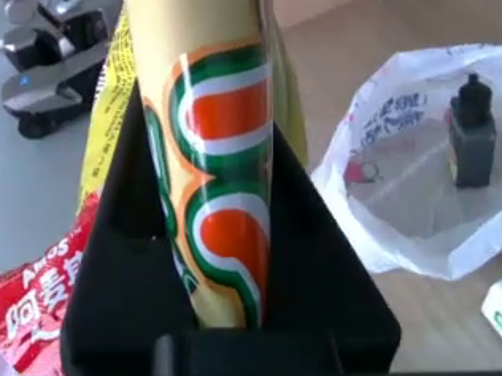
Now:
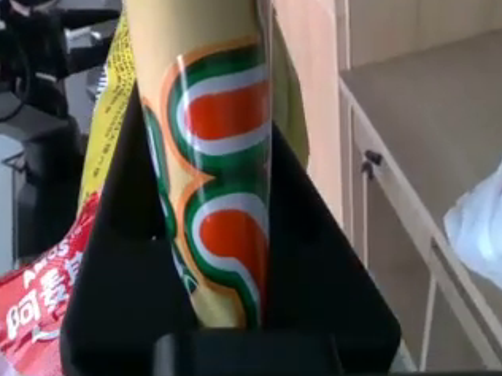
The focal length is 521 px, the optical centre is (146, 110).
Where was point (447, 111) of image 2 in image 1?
[306, 88]
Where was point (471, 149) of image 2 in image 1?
[325, 123]
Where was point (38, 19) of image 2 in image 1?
out of view
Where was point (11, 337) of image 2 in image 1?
on the gripper
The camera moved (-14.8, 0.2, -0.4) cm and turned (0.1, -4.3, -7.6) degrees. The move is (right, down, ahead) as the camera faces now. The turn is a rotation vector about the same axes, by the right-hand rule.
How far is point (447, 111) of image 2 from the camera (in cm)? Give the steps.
Match in image 1: (306, 88)
Lens distortion: small
With the camera's turn undone = (306, 88) rotated by (-0.1, 4.3, 7.6) degrees = (351, 113)
Shift in x = 351 - 447 = -96 px
Pixels from centre = 351 - 146 = 205 px
Depth = (focal length * move right - pixels from centre * move ahead) / shift = (521 * (-14.8) - 205 * (-0.4)) / (-96) = (-7710.8 - (-82)) / (-96) = -7628.8 / (-96) = 79.5 cm
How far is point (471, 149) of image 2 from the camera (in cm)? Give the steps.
Match in image 1: (325, 123)
Lens distortion: small
With the camera's turn undone = (325, 123) rotated by (-0.1, 4.3, 7.6) degrees = (366, 151)
Shift in x = 366 - 471 = -105 px
Pixels from centre = 366 - 146 = 220 px
Depth = (focal length * move right - pixels from centre * move ahead) / shift = (521 * (-14.8) - 220 * (-0.4)) / (-105) = (-7710.8 - (-88)) / (-105) = -7622.8 / (-105) = 72.6 cm
